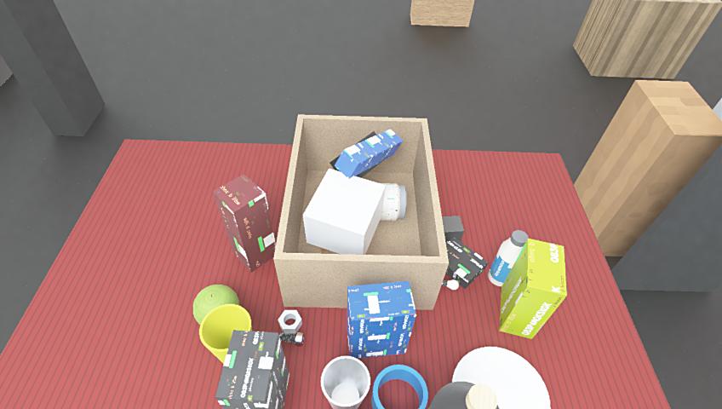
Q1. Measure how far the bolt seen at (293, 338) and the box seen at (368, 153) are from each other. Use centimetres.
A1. 38.5 cm.

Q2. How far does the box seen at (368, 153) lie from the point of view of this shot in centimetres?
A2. 86.1 cm.

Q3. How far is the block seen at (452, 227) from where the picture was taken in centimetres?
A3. 94.3 cm.

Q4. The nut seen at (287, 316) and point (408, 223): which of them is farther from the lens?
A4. Point (408, 223).

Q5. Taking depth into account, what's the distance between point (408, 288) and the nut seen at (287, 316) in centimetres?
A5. 26.3 cm.

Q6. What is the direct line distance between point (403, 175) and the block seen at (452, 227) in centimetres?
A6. 22.8 cm.

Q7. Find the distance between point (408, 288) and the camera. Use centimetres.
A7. 71.1 cm.

